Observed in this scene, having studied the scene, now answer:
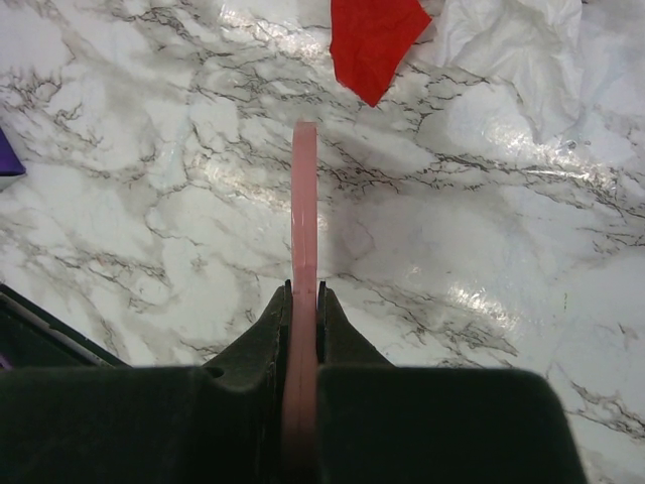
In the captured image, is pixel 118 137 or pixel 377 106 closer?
pixel 377 106

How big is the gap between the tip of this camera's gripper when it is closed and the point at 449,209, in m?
0.150

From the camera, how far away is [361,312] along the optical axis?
29.9 cm

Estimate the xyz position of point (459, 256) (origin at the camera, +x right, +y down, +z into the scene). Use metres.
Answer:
(0.091, 0.008, 0.268)

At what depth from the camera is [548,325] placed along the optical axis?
0.262m

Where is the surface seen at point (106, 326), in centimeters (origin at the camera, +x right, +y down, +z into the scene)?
(-21.3, 8.0, 38.2)

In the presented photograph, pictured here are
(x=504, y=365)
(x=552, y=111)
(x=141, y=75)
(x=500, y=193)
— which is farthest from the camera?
(x=141, y=75)

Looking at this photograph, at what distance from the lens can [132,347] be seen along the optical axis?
379mm

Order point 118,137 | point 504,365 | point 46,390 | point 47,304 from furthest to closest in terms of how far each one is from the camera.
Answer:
point 47,304 > point 118,137 > point 504,365 > point 46,390

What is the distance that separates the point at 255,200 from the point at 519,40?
200 millimetres

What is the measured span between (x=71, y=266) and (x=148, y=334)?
100 mm

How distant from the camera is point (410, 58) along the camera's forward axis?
9.66 inches

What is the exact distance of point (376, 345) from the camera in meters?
0.303

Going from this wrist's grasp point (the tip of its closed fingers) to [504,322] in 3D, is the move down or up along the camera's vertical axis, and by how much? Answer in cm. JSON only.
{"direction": "down", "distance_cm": 3.4}

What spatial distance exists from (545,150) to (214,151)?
22.7 centimetres

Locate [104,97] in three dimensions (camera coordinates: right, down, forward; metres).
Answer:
(-0.178, -0.118, 0.316)

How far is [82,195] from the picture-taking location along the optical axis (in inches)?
13.72

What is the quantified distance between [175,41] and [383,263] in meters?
0.221

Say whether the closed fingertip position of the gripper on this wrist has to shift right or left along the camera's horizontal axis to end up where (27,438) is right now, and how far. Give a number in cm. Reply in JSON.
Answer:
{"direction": "left", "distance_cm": 1.7}

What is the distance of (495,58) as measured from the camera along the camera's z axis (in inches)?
9.11

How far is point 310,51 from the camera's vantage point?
261mm

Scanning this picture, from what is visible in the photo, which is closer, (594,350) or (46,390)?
(46,390)

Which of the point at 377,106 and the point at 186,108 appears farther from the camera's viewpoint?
the point at 186,108

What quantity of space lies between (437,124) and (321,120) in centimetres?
7.7

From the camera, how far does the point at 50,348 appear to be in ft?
1.364

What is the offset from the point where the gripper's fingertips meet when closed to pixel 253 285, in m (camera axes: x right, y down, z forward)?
(-0.052, 0.014, 0.172)

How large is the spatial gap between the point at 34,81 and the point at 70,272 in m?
0.172
